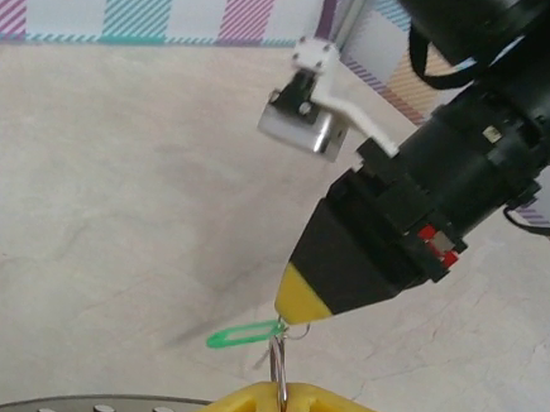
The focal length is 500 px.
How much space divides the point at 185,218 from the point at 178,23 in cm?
36.0

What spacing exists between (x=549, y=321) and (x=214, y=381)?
36.8 cm

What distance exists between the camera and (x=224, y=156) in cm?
49.6

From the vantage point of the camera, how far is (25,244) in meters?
0.335

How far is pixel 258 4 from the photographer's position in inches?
28.77

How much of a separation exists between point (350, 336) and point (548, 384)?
7.64 inches

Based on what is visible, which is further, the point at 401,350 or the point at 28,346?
the point at 401,350

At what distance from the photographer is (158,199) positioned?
41.6cm

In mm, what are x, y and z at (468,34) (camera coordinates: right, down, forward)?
(84, -74, 217)

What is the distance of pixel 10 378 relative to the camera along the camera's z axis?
0.877ft

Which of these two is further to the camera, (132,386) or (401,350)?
(401,350)

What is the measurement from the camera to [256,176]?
1.609 ft

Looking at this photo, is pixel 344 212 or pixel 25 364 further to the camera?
pixel 25 364

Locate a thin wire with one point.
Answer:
[282, 373]

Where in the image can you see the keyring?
(245,334)

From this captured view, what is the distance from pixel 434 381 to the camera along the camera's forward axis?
0.380 metres

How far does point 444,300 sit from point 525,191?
249mm

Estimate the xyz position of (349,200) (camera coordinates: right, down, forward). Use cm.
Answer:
(3.7, -0.3, 24.6)

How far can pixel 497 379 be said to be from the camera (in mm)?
407
